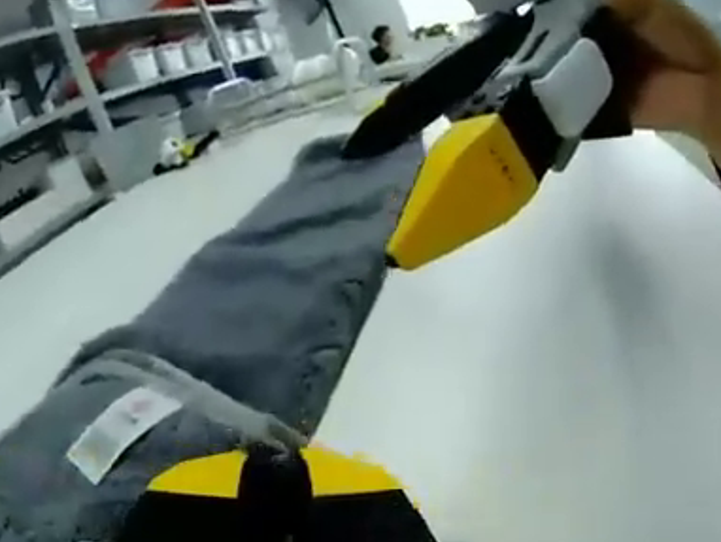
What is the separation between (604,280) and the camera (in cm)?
17.9

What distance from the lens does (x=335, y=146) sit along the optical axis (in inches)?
18.17

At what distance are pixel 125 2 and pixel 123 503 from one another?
128.60 inches

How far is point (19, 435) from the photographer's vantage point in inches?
5.26

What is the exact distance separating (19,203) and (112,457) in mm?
2758

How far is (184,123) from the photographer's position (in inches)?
109.13

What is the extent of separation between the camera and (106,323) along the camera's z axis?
0.920ft

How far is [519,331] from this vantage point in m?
0.170

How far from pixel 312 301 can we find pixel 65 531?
0.539 feet

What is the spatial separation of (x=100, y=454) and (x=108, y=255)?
1.394 feet

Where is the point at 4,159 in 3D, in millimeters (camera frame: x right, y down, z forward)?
(-2223, -757, 1738)

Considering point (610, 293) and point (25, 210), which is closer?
point (610, 293)

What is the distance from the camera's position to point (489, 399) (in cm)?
14.3

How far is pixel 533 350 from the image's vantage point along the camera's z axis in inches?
6.22

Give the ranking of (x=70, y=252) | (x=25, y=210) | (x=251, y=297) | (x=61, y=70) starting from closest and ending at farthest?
1. (x=251, y=297)
2. (x=70, y=252)
3. (x=25, y=210)
4. (x=61, y=70)

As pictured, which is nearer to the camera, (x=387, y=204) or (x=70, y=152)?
(x=387, y=204)

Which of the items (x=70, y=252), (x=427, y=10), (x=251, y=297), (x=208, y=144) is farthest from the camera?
(x=427, y=10)

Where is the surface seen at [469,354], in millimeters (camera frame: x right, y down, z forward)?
(48, 35, 167)

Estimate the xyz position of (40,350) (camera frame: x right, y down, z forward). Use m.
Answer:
(-0.281, 0.073, 0.269)

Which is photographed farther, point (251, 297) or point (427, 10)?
point (427, 10)

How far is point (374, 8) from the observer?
4766 mm

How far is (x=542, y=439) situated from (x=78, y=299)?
0.433m

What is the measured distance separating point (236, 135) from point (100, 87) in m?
2.225
